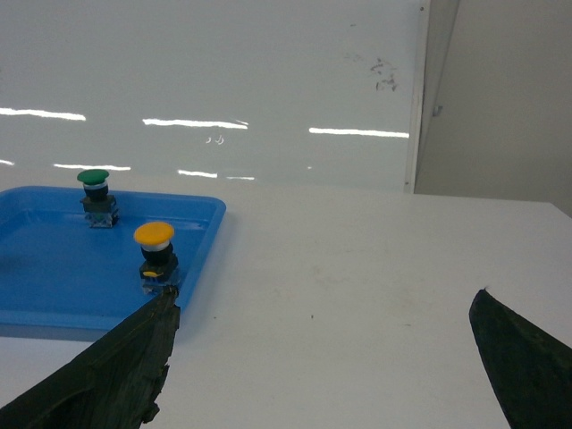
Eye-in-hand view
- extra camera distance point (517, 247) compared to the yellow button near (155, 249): 17 centimeters
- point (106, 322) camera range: 32 centimeters
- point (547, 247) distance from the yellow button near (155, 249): 55 centimeters
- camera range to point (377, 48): 65 centimeters
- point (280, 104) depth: 66 centimeters
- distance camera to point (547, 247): 53 centimeters
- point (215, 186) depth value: 65 centimeters
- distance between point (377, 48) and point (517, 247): 42 centimeters
